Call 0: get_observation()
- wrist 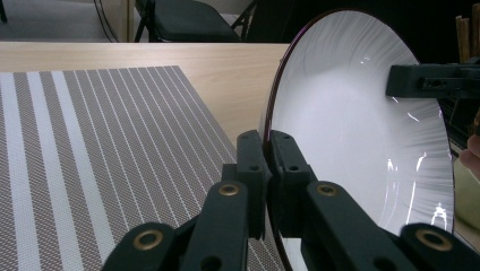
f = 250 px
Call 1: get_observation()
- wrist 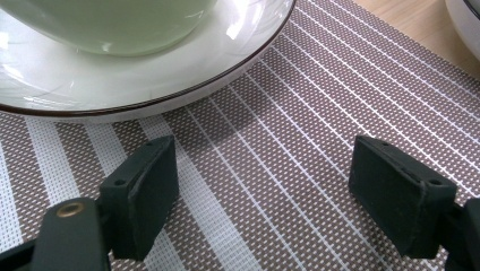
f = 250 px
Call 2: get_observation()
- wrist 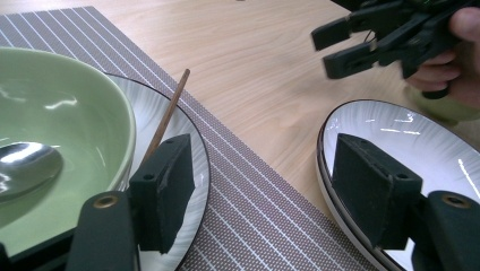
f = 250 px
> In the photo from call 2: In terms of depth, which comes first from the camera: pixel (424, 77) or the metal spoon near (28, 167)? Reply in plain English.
Of pixel (424, 77) and the metal spoon near (28, 167), the one in front from the camera's view is the metal spoon near (28, 167).
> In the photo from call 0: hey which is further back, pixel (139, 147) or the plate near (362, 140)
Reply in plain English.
Between pixel (139, 147) and the plate near (362, 140), the one lying at greater depth is pixel (139, 147).
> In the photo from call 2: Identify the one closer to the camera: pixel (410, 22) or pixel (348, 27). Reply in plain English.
Of pixel (348, 27) and pixel (410, 22), the one nearer the lens is pixel (410, 22).
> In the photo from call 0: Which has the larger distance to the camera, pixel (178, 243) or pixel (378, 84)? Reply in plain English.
Of the pair pixel (178, 243) and pixel (378, 84), the one farther out is pixel (378, 84).
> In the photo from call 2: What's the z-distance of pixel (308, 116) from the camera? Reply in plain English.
Looking through the camera, pixel (308, 116) is about 10.6 inches away.
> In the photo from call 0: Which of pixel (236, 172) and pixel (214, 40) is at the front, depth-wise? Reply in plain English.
Comparing pixel (236, 172) with pixel (214, 40), the nearer to the camera is pixel (236, 172).
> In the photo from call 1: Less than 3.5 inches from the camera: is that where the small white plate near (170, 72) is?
Nope
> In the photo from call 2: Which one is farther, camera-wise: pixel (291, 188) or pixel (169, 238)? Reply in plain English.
Depth comparison of pixel (291, 188) and pixel (169, 238): the farther is pixel (291, 188).
